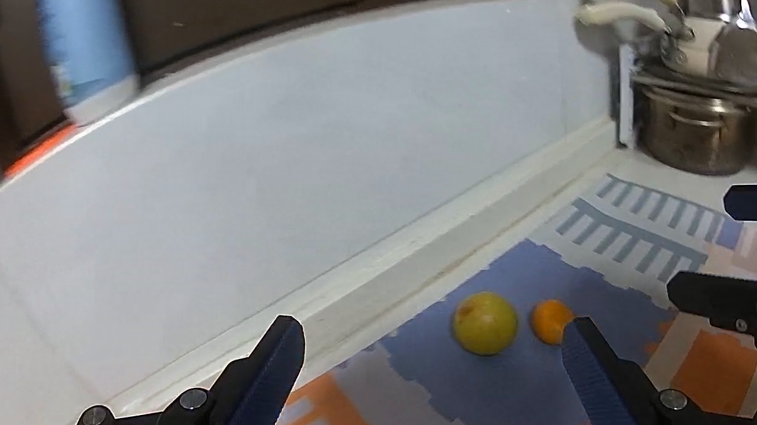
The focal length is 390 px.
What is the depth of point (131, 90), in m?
0.193
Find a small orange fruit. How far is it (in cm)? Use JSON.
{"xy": [550, 321], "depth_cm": 27.6}
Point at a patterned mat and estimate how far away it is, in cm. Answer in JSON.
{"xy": [437, 419], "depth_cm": 24.8}
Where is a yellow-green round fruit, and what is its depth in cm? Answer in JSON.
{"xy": [484, 321], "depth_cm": 27.1}
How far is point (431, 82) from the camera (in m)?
0.323
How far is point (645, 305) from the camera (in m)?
0.296
